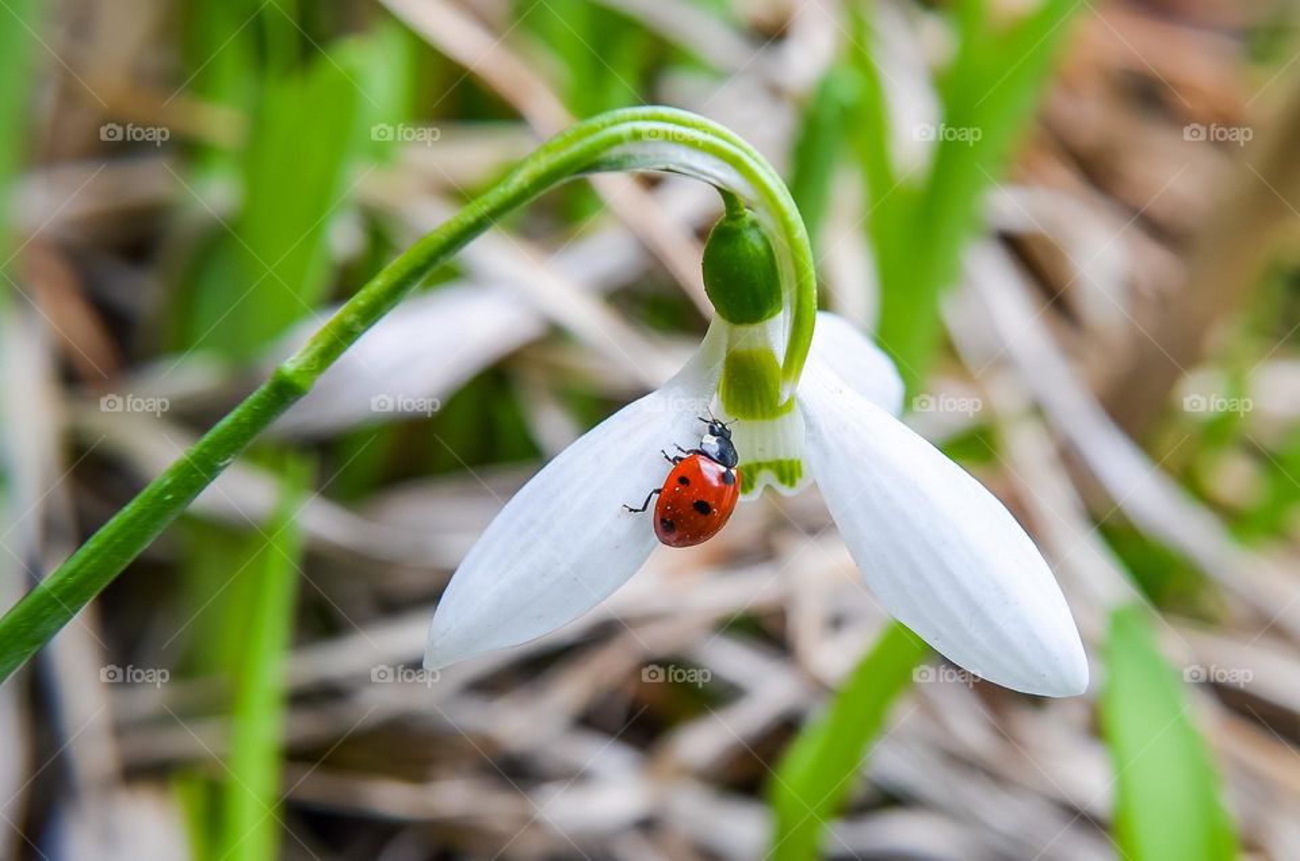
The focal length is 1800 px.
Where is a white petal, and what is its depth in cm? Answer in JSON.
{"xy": [572, 524], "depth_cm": 9.8}
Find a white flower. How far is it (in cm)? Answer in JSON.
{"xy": [859, 486], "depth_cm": 9.9}
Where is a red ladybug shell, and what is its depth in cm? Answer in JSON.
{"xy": [695, 501], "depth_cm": 10.1}
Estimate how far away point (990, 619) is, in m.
0.10
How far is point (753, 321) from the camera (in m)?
0.10
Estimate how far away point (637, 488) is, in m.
0.10
